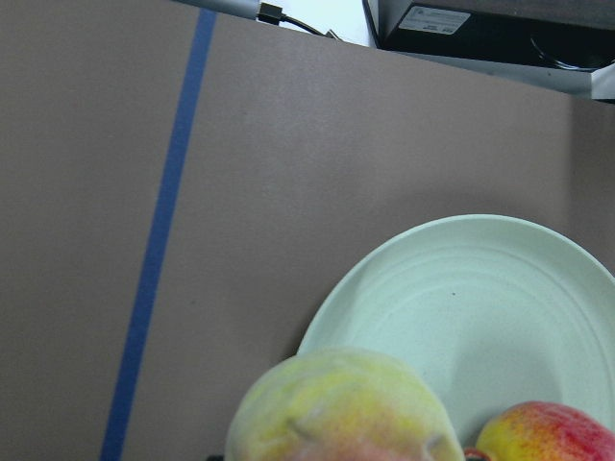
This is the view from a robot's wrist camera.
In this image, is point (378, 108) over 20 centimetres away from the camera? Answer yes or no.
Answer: yes
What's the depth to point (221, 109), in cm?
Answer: That's 26.3 centimetres.
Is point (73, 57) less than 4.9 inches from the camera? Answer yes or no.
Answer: no
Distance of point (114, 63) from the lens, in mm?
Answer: Maybe 254 millimetres.
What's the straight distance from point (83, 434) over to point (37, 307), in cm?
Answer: Roughly 6.9 centimetres.
